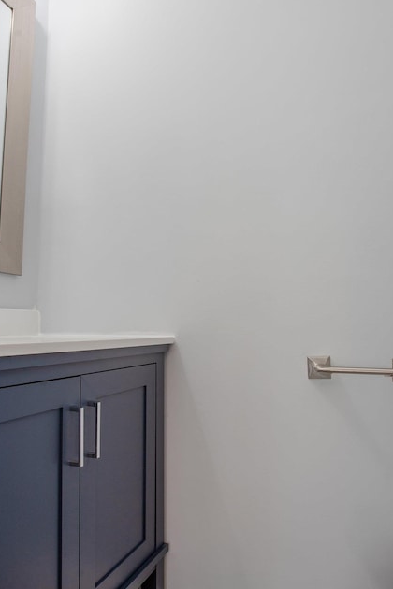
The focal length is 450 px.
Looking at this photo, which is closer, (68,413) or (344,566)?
(68,413)

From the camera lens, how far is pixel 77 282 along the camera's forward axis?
148 centimetres

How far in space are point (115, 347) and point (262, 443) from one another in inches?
19.8

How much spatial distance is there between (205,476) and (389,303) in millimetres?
691

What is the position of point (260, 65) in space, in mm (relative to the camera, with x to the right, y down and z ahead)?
(182, -651, 1285)

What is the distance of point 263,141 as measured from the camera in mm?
1264

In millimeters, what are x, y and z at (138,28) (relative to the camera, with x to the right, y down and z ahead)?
(-187, -860, 1461)

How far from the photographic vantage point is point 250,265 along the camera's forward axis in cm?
125

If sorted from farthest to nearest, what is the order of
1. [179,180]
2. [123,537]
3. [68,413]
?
[179,180]
[123,537]
[68,413]

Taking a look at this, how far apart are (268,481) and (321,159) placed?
877mm

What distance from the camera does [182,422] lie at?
1.30 metres

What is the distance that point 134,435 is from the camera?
114 centimetres

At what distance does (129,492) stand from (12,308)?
694 mm

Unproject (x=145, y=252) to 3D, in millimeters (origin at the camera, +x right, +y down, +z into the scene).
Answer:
(-159, -128, 1386)

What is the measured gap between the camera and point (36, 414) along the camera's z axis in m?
0.80

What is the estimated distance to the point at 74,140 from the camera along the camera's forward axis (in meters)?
1.54

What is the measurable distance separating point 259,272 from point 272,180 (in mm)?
258

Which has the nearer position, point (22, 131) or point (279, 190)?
point (279, 190)

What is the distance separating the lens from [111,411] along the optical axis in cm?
104

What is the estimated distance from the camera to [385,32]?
1160mm

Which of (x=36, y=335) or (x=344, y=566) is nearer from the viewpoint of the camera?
(x=344, y=566)

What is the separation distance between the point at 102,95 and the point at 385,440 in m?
1.35

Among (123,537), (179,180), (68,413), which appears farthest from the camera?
(179,180)
